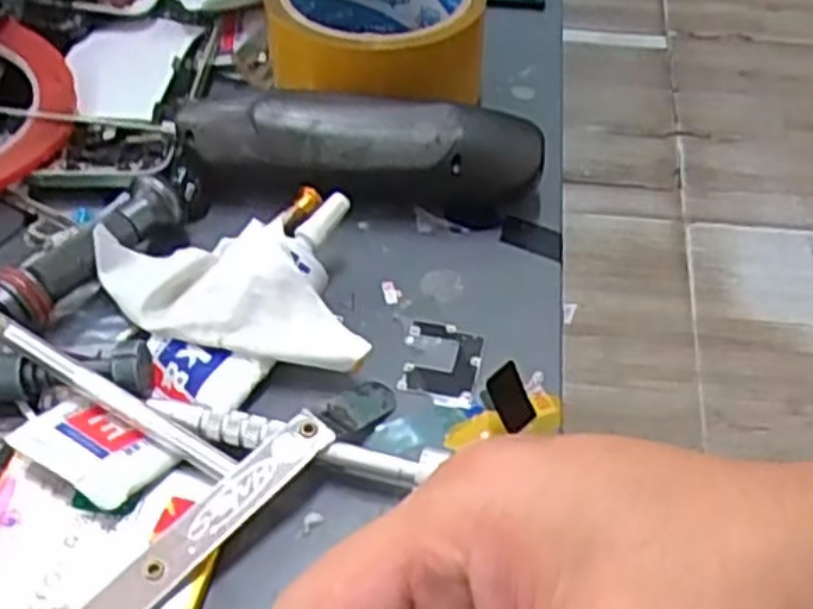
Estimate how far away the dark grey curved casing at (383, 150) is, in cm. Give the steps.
Endpoints: (178, 131), (544, 157)
Real size ≈ 14.8 cm
Apparent size = sqrt((544 - 178)^2 + (157 - 131)^2) = 367 px
Focal length ≈ 920 px
Distance = focal length * real size / apparent size = 920 * 14.8 / 367 = 37.1 cm
